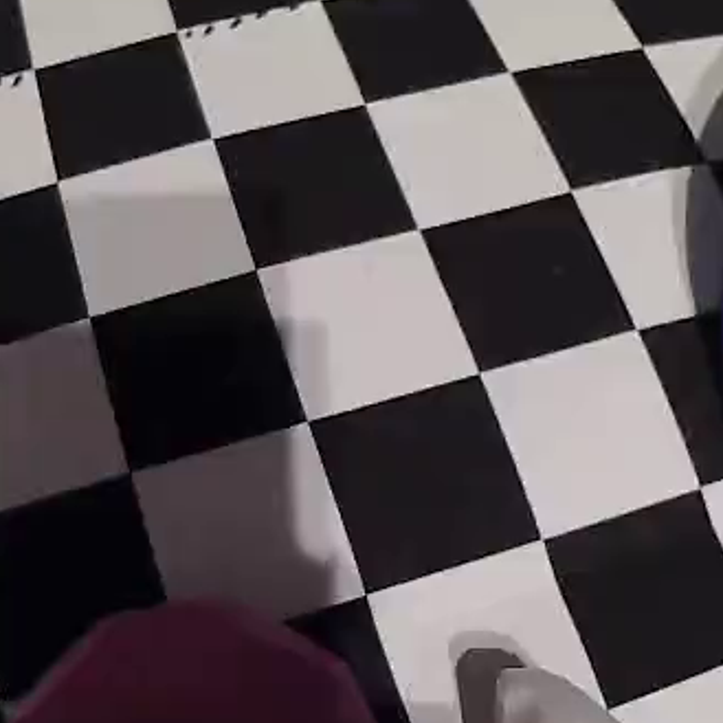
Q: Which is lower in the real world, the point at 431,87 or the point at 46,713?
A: The point at 431,87
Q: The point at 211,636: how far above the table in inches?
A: 1.0 inches
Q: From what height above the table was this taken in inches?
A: 4.8 inches
